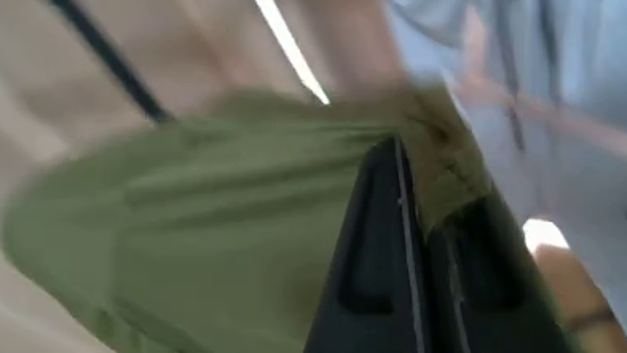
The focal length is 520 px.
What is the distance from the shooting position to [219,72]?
876mm

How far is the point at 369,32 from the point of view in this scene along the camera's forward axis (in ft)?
2.787

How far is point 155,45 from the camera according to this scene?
815 mm

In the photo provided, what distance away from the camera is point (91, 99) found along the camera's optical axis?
876 millimetres

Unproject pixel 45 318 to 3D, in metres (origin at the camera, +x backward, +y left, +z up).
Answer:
(-1.241, 0.599, -0.321)

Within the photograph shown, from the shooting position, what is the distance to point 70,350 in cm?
134.6

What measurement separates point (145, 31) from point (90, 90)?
148mm

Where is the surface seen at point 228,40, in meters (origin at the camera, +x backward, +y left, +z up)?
(-0.821, 0.127, 0.208)

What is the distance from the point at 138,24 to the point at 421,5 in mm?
456

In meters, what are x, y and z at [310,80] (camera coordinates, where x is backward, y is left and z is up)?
(-0.843, 0.003, 0.153)

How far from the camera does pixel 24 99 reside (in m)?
0.841

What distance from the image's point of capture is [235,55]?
0.842 metres

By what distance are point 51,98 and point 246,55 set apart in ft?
1.005

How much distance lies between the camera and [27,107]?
0.852 meters

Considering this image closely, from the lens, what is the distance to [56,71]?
0.831m
